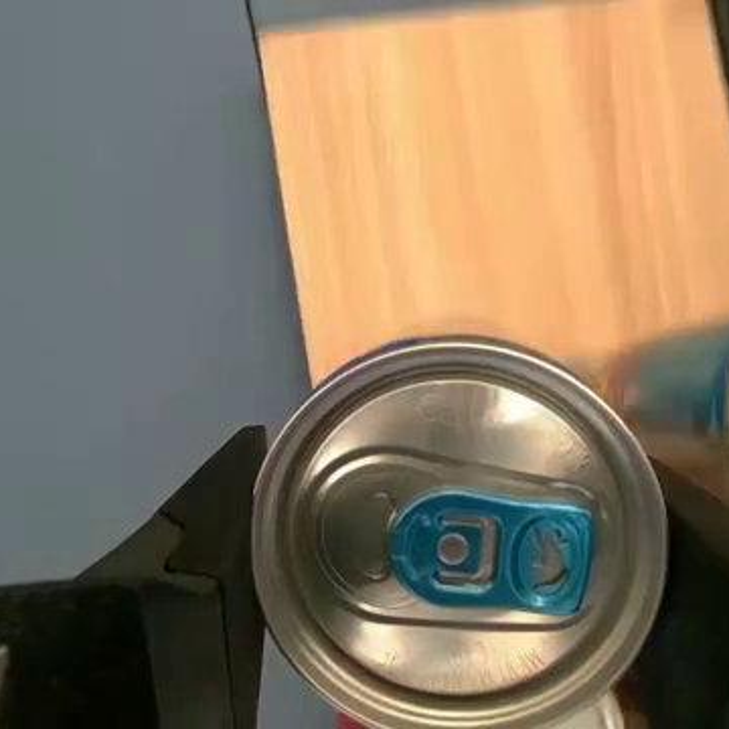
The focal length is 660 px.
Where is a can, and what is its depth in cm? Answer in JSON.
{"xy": [458, 545], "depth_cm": 9.1}
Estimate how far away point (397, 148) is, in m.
0.295
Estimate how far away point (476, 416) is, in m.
0.094
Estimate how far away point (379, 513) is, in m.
0.092
